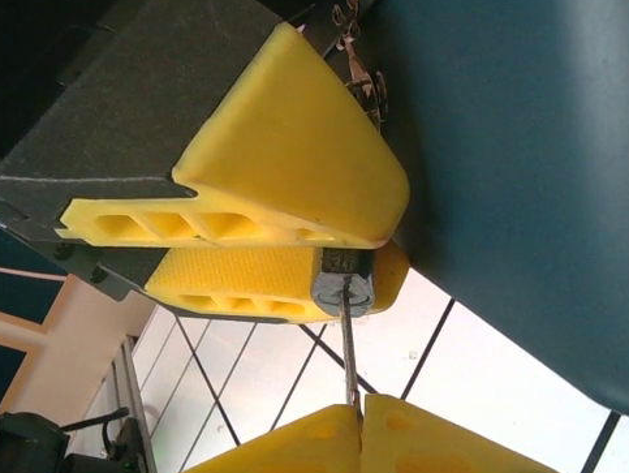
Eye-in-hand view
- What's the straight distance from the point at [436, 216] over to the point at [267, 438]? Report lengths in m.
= 0.049
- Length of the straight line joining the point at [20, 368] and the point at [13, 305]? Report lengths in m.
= 0.092
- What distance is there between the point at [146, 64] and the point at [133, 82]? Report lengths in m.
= 0.004
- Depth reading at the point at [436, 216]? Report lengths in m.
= 0.095
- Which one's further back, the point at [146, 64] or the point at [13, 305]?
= point at [13, 305]
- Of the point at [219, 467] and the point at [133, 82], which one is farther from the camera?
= point at [133, 82]
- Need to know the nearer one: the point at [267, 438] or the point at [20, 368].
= point at [267, 438]
